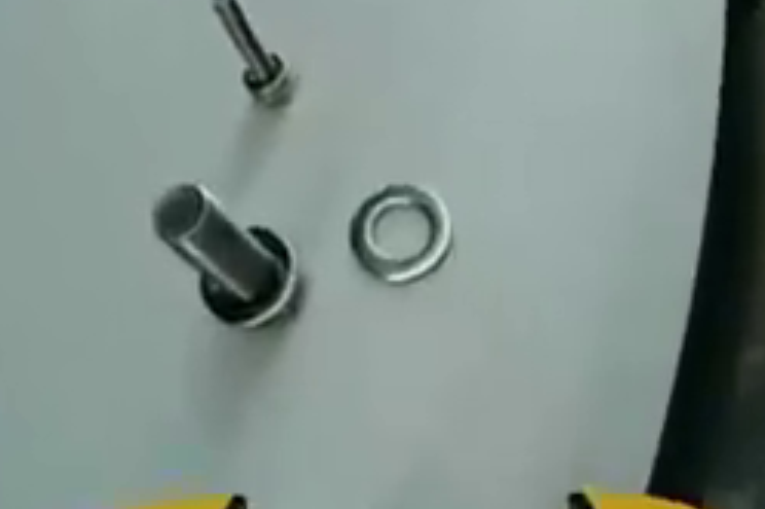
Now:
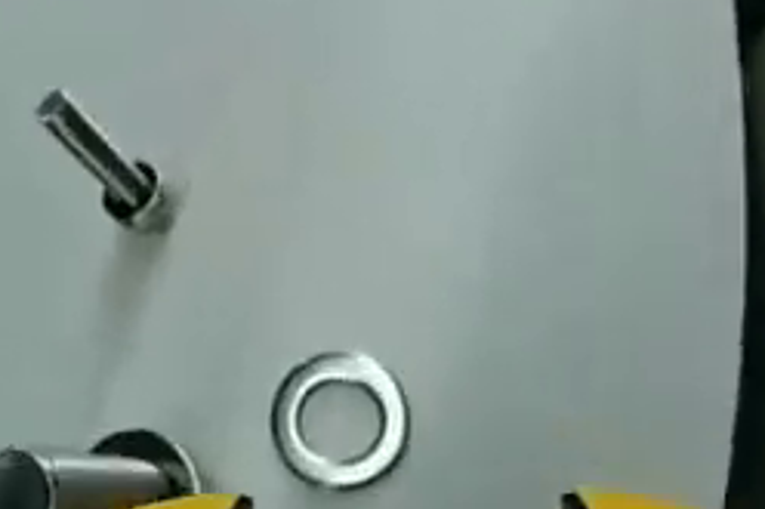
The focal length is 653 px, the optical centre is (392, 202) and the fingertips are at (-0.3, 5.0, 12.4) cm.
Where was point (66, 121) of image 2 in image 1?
[230, 6]
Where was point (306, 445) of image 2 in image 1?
[377, 246]
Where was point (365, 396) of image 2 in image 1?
[423, 216]
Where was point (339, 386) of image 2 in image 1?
[404, 209]
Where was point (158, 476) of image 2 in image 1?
[270, 264]
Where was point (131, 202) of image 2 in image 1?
[263, 78]
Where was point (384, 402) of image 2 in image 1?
[436, 219]
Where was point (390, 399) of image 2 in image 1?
[441, 217]
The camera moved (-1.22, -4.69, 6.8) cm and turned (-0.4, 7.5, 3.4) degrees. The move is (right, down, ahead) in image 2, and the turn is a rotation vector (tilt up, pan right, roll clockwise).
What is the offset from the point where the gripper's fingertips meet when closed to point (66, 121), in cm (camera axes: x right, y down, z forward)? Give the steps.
Same point in image 1: (230, 6)
Lens distortion: significant, but it mostly cancels in the depth
Corrected for the turn = (230, 6) rotated by (0.4, -7.5, -3.4) degrees = (123, 5)
Disparity in y = 5 - 121 = -116 px
Pixels from centre = 5 - 202 = -197 px
Depth = (focal length * move down - pixels from centre * move ahead) / disparity = (653 * (-4.69) - (-197) * 6.8) / (-116) = (-3062.57 - (-1339.6)) / (-116) = -1722.97 / (-116) = 14.9 cm
Right of the camera ≈ -8.3 cm
Down from the camera ≈ -2.0 cm
Offset = (right, down, depth) - fingertips = (-8.3, -2.0, 14.9) - (-0.3, 5.0, 12.4) = (-8.0, -7.0, 2.5) cm
Between the fingers? no
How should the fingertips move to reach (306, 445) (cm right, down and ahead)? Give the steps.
Same point in image 1: (377, 246)
Lens distortion: small
Corrected for the turn = (377, 246) rotated by (0.4, -7.5, -3.4) degrees = (293, 245)
Disparity in y = 245 - 445 = -200 px
Pixels from centre = 245 - 202 = 43 px
Depth = (focal length * move down - pixels from centre * move ahead) / disparity = (653 * (-4.69) - 43 * 6.8) / (-200) = (-3062.57 - 292.4) / (-200) = -3354.97 / (-200) = 16.8 cm
Right of the camera ≈ -2.3 cm
Down from the camera ≈ 6.6 cm
Offset = (right, down, depth) - fingertips = (-2.3, 6.6, 16.8) - (-0.3, 5.0, 12.4) = (-2.0, 1.6, 4.4) cm
Between the fingers? no
